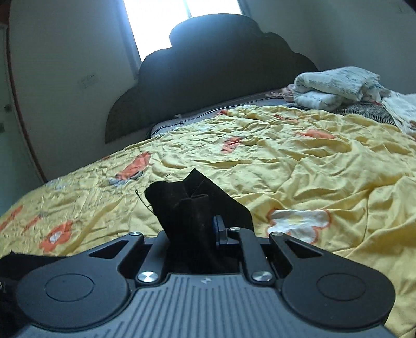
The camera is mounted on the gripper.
The camera is separated from the dark scalloped headboard @ column 221, row 59 by 1.339 metres.
The spot at column 339, row 105 lies at roughly 0.594 metres from the camera.
The sheet @ column 285, row 161 lies at roughly 0.282 metres from the camera.
